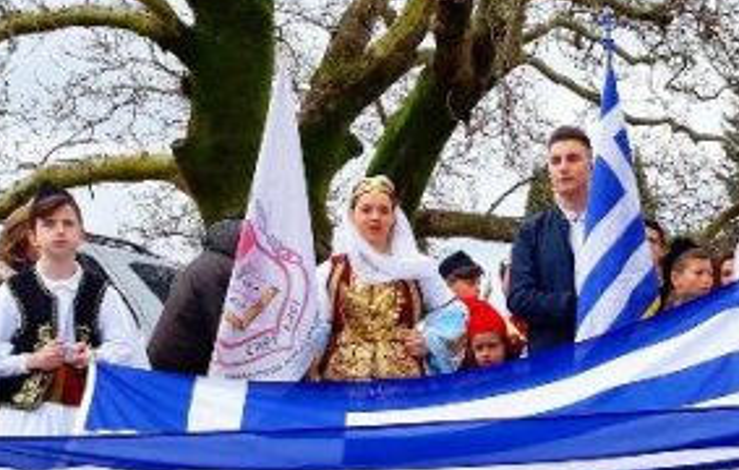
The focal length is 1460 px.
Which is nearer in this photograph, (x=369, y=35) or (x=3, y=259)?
(x=3, y=259)

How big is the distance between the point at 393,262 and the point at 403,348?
414 mm

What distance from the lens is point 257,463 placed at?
15.5 ft

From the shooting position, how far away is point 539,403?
554 centimetres

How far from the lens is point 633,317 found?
253 inches

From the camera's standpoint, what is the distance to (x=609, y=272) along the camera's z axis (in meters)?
6.42

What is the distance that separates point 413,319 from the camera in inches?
270

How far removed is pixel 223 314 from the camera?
22.3ft

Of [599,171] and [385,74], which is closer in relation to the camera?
[599,171]

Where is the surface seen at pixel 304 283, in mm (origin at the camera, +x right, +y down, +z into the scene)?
(-298, 224, 6772)

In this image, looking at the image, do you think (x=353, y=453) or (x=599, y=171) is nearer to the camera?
(x=353, y=453)

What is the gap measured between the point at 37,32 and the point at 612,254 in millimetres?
9122

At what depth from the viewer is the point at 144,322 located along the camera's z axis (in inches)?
328

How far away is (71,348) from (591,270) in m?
2.26

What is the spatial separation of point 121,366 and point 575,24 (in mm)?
10257

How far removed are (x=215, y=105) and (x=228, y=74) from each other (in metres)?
0.36

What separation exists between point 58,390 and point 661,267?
126 inches

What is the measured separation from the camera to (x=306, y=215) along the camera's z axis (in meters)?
6.93

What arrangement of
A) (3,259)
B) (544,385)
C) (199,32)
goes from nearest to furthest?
1. (544,385)
2. (3,259)
3. (199,32)

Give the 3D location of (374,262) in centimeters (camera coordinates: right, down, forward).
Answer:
(3, 13, 684)

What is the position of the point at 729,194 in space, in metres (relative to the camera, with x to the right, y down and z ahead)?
(4.21, -0.48, 16.77)

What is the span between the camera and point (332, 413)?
565 cm

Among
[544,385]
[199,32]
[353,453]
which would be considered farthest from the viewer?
[199,32]
